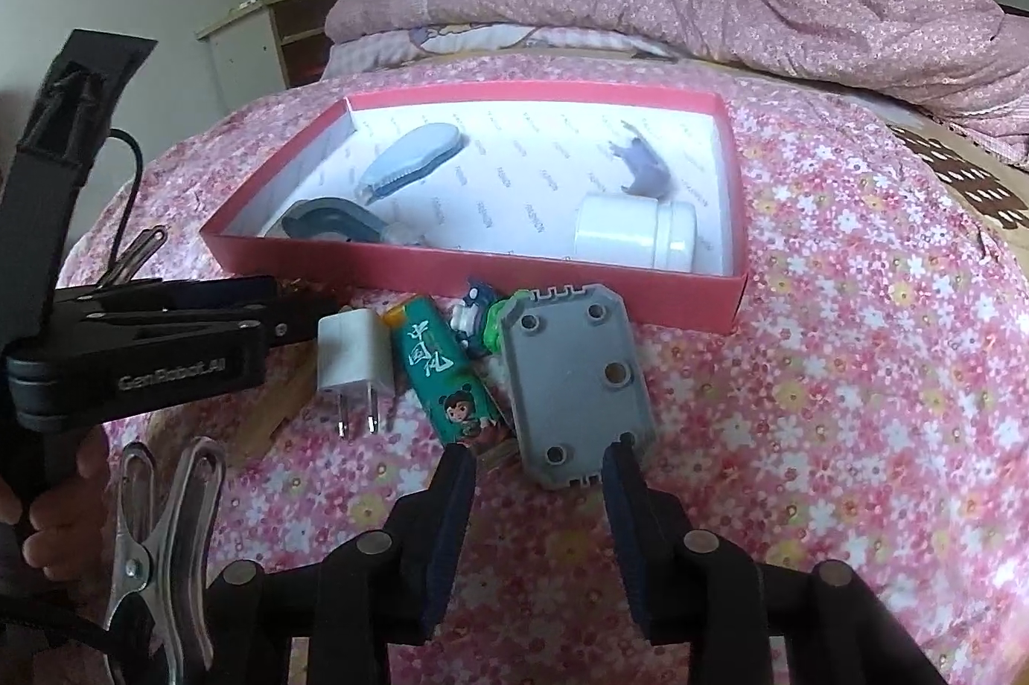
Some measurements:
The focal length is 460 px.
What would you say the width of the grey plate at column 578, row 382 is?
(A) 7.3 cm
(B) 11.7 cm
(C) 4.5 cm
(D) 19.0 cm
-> (C)
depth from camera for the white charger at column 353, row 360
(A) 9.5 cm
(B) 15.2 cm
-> (B)
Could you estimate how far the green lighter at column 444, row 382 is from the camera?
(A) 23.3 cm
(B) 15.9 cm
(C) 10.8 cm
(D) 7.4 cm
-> (B)
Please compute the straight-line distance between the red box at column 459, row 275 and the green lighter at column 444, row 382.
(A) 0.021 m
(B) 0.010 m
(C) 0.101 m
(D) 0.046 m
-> (D)
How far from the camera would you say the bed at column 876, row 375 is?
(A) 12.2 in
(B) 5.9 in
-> (B)
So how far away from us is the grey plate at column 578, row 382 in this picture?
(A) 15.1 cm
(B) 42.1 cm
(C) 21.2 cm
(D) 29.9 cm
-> (A)
